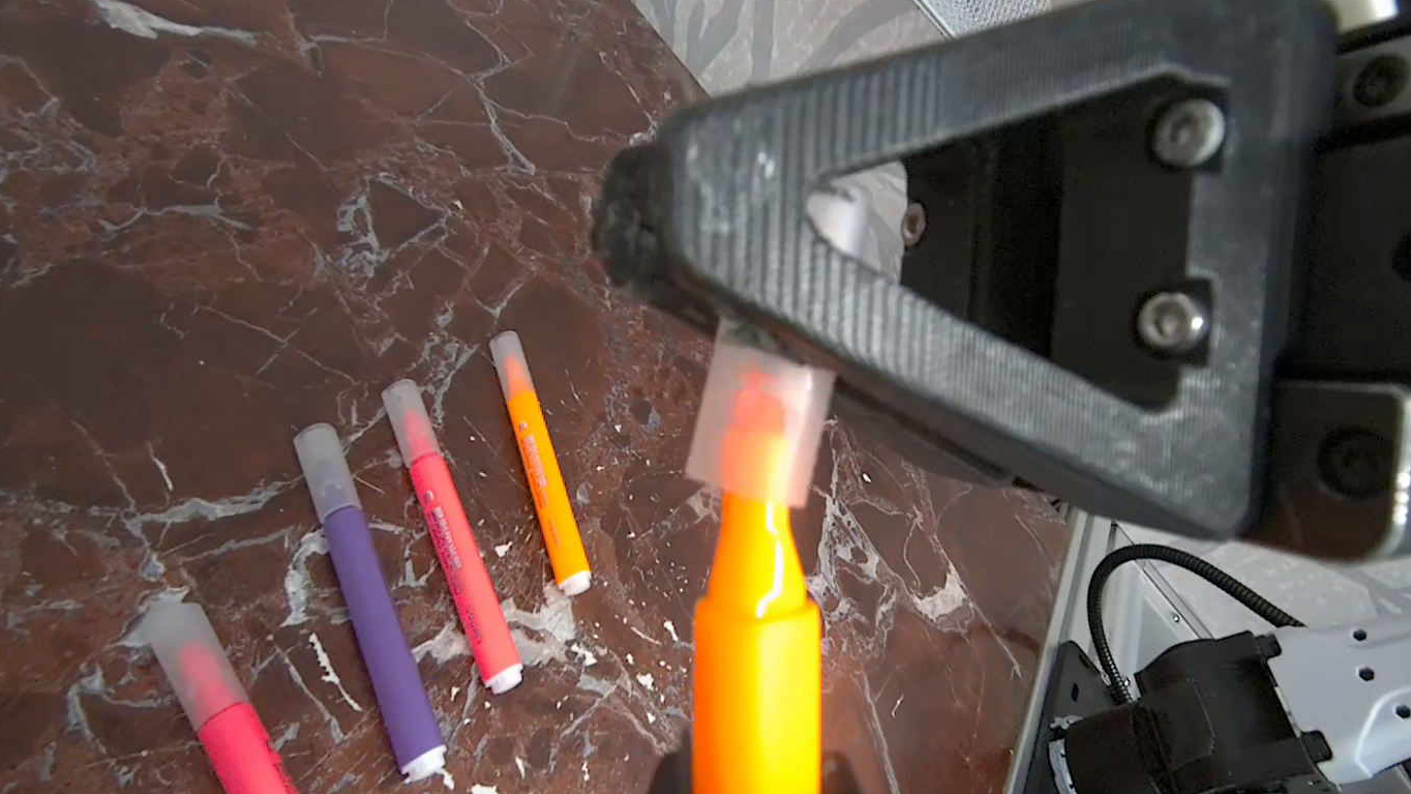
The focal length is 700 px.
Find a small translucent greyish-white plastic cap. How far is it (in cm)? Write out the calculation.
Pixel: (319, 447)
Edges: (311, 425), (338, 508)
Apparent size = √((338 - 311)² + (508 - 425)²) = 87 px
Real size ≈ 3.4 cm
Depth = focal length · real size / apparent size = 700 · 3.4 / 87 = 27.4 cm
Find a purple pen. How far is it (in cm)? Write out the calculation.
Pixel: (373, 616)
Edges: (309, 426), (429, 776)
Apparent size = √((429 - 309)² + (776 - 426)²) = 370 px
Real size ≈ 13.7 cm
Depth = focal length · real size / apparent size = 700 · 13.7 / 370 = 25.9 cm
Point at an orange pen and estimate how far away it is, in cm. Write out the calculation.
Pixel: (511, 365)
Edges: (499, 333), (579, 594)
Apparent size = √((579 - 499)² + (594 - 333)²) = 273 px
Real size ≈ 13.5 cm
Depth = focal length · real size / apparent size = 700 · 13.5 / 273 = 34.6 cm
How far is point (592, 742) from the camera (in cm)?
29.7
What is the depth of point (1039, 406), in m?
0.080
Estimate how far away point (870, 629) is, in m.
0.431
